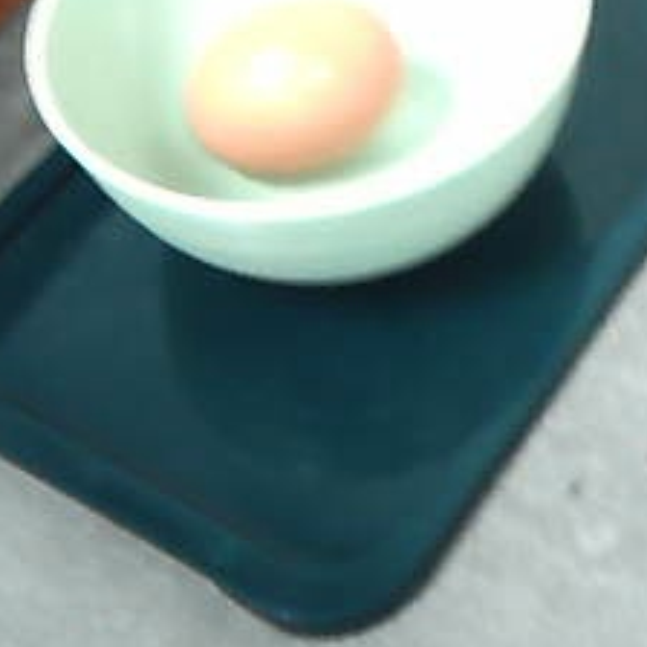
- Is the 3 centimeters finger gap too small to fit the egg? Return a boolean.
- True
- Vertical direction only, in the image: which way is the dark tray seen at (298, 437) from the egg, up or down?
- Down.
